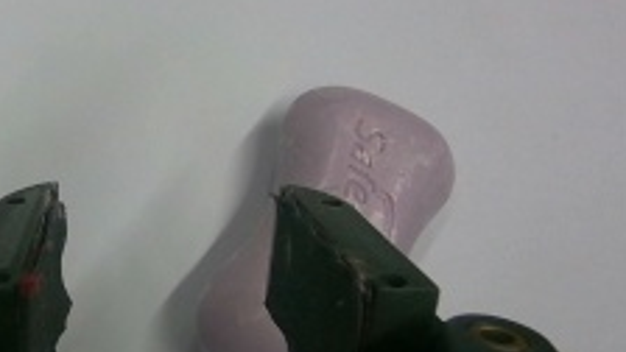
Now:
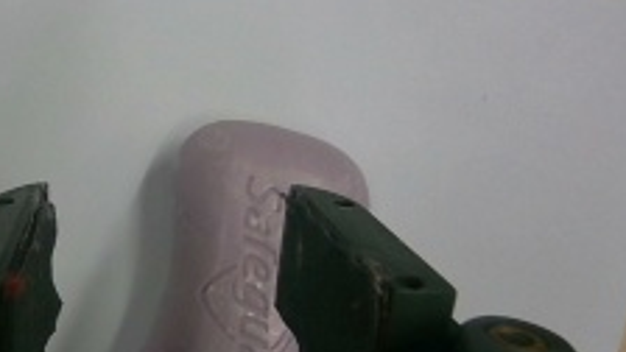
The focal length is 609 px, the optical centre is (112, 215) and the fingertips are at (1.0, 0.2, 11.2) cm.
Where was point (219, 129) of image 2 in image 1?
[326, 93]
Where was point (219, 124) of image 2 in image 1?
[327, 88]
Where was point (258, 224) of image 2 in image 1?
[362, 158]
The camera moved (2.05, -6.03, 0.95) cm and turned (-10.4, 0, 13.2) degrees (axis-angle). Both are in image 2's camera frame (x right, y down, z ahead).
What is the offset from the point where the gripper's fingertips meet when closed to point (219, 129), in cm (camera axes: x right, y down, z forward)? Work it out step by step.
In image 1: (326, 93)
Lens distortion: small
Corrected for the turn = (326, 93) rotated by (10.4, 0, -13.2) degrees = (291, -77)
Parallax in y = -77 - 129 = -206 px
Pixels from centre = -77 - 215 = -292 px
Depth = (focal length * move down - pixels from centre * move ahead) / parallax = (609 * (-6.03) - (-292) * 0.95) / (-206) = (-3672.27 - (-277.4)) / (-206) = -3394.87 / (-206) = 16.5 cm
Right of the camera = (x - centre x) * depth / focal length = (219 - 112) * 16.5 / 609 = 2.9 cm
Down from the camera = (y - centre y) * depth / focal length = (129 - 215) * 16.5 / 609 = -2.3 cm
Offset = (right, down, depth) - fingertips = (2.9, -2.3, 16.5) - (1.0, 0.2, 11.2) = (1.9, -2.5, 5.3) cm
If I closed now, would that point be between the fingertips? no
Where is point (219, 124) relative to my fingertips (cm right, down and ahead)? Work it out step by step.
In image 1: (327, 88)
Lens distortion: small
Corrected for the turn = (327, 88) rotated by (10.4, 0, -13.2) degrees = (291, -83)
Parallax in y = -83 - 124 = -207 px
Pixels from centre = -83 - 215 = -298 px
Depth = (focal length * move down - pixels from centre * move ahead) / parallax = (609 * (-6.03) - (-298) * 0.95) / (-207) = (-3672.27 - (-283.1)) / (-207) = -3389.17 / (-207) = 16.4 cm
Right of the camera = (x - centre x) * depth / focal length = (219 - 112) * 16.4 / 609 = 2.9 cm
Down from the camera = (y - centre y) * depth / focal length = (124 - 215) * 16.4 / 609 = -2.5 cm
Offset = (right, down, depth) - fingertips = (2.9, -2.5, 16.4) - (1.0, 0.2, 11.2) = (1.9, -2.7, 5.2) cm
If I closed now, would that point be between the fingertips? no
